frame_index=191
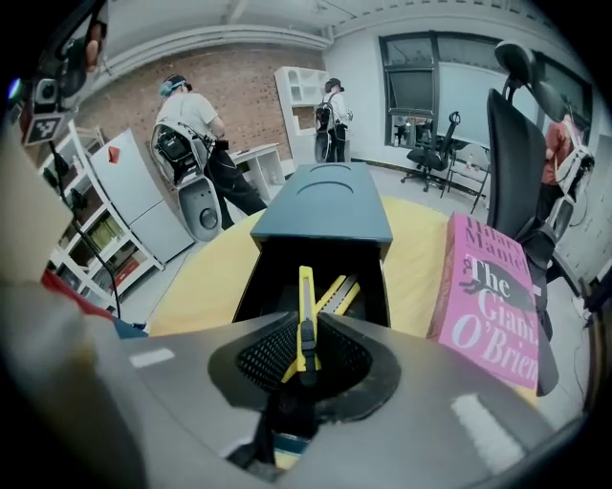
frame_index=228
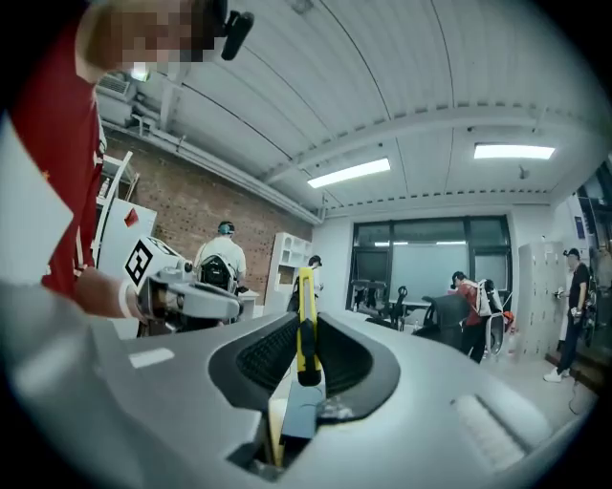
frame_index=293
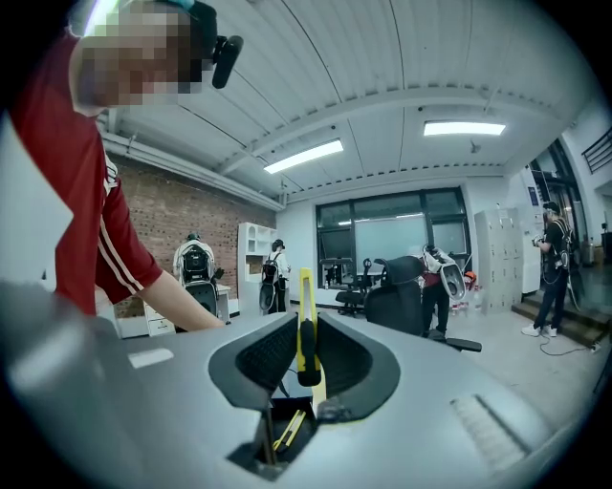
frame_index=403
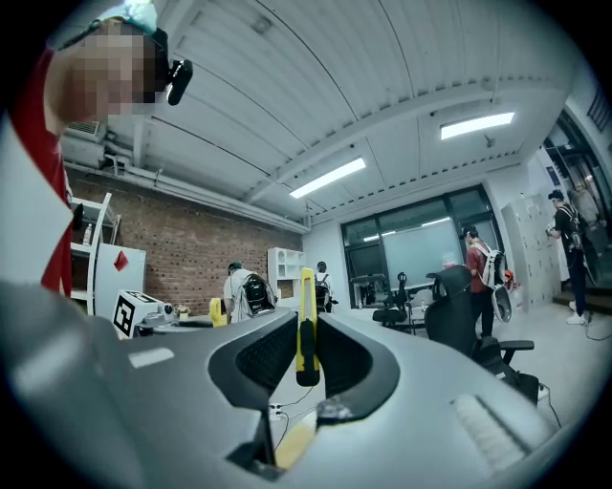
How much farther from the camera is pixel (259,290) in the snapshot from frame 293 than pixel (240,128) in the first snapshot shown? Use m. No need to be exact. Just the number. 0.8
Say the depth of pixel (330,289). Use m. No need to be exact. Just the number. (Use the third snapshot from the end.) 3.4
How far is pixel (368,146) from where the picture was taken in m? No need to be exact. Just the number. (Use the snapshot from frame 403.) 1.7
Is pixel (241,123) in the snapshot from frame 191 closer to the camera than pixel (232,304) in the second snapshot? No.
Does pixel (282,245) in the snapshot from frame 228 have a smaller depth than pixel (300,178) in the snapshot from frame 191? No.
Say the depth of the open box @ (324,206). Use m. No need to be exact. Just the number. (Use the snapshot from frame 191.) 0.2
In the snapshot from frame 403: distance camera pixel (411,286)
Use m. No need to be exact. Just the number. 2.6
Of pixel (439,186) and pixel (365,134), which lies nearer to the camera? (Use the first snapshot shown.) pixel (439,186)
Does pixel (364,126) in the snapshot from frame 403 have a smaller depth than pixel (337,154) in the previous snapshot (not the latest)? Yes.
